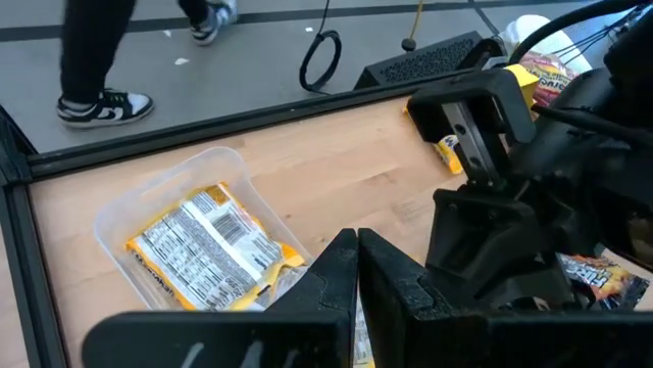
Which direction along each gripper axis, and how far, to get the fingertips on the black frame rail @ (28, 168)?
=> 0.299 metres to the left, 0.034 metres down, 0.203 metres forward
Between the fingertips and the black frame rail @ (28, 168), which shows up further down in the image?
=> the fingertips
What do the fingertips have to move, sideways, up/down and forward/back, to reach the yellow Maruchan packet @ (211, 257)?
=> 0.126 metres to the left, 0.119 metres down, 0.183 metres forward
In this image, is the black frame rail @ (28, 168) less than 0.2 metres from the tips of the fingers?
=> nope
